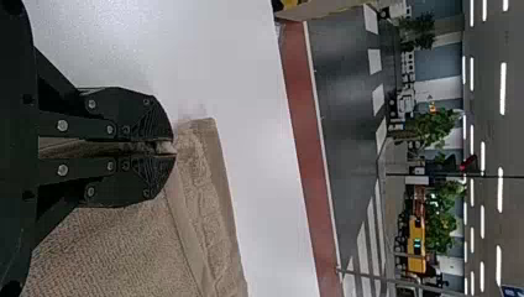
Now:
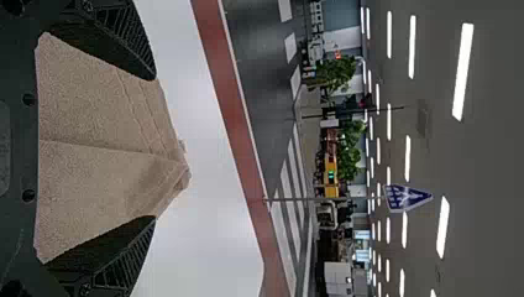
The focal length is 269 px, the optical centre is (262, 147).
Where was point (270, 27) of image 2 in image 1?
[358, 79]
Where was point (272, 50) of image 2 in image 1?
[358, 101]
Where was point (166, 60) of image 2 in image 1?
[252, 225]
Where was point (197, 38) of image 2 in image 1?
[294, 170]
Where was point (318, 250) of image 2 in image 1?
out of view
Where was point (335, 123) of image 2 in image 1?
[424, 180]
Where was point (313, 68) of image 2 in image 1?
[401, 120]
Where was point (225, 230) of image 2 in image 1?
out of view
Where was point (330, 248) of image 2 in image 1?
out of view
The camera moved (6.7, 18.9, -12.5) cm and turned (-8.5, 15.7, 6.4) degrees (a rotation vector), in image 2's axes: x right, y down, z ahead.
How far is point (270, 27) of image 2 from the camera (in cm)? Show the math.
In image 1: (358, 79)
Lens distortion: small
With the camera's turn undone = (358, 79) rotated by (8.5, -15.7, -6.4) degrees = (273, 33)
Disparity in y = 33 - 27 = 6 px, too small to triangulate
Depth by eye ~ 497.1 cm
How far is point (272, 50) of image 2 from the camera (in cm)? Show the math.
In image 1: (358, 101)
Lens distortion: small
With the camera's turn undone = (358, 101) rotated by (8.5, -15.7, -6.4) degrees = (275, 56)
Disparity in y = 56 - 50 = 6 px, too small to triangulate
Depth by eye ~ 505.2 cm
